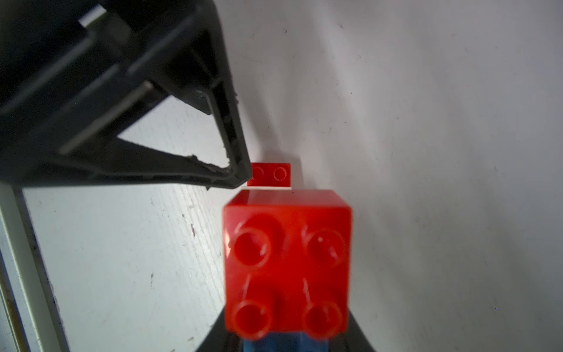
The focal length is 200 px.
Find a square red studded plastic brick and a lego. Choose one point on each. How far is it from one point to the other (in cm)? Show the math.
Square red studded plastic brick: at (286, 229), depth ≈ 5.7 cm
Lego: at (272, 174), depth ≈ 14.4 cm
Offset across the image ≈ 1.7 cm
Depth offset = 14.4 − 5.7 = 8.7 cm
Total distance = √(offset across the image² + depth offset²) = √(1.7² + 8.7²) = 8.9 cm
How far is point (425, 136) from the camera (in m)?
0.162
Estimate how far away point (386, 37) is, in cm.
16.4
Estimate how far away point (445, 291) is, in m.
0.157
